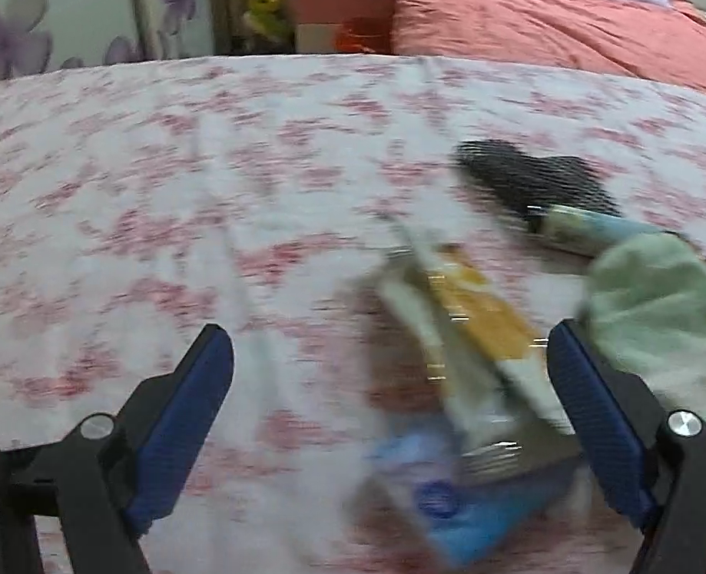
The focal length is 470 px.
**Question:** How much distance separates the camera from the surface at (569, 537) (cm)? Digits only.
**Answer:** 15.3

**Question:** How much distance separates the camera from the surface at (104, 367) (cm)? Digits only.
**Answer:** 20.4

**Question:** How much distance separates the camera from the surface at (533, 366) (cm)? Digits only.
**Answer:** 16.5

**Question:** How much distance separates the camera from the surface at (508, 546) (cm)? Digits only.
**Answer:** 15.4

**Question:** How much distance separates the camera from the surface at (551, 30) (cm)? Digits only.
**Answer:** 121.3

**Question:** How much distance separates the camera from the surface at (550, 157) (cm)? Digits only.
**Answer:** 30.8

